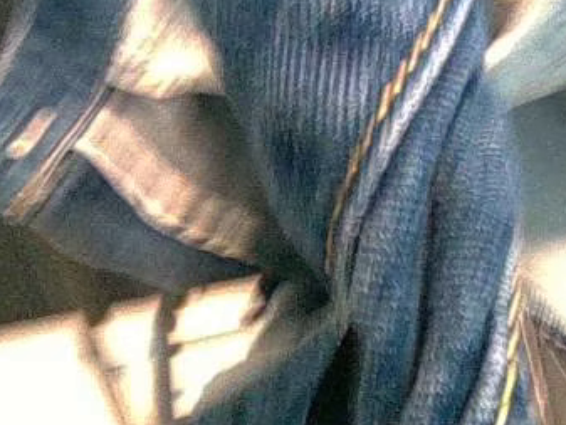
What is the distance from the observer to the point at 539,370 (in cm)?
6.8

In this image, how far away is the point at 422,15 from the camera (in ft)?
0.226

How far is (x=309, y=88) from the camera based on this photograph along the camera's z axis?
0.235 feet

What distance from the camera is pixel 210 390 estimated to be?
7.9 centimetres

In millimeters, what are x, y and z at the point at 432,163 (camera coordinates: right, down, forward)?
(14, -5, 65)

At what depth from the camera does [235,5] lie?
0.253 ft

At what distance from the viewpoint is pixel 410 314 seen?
6.5cm

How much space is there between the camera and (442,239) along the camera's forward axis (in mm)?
64

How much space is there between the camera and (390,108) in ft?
0.218

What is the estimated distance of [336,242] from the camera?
71mm

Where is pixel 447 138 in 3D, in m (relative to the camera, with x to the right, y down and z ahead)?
(0.016, -0.007, 0.066)

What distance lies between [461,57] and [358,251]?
22 millimetres

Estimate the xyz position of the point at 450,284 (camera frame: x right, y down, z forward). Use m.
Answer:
(0.016, 0.007, 0.063)

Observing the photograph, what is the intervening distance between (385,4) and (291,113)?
15 millimetres
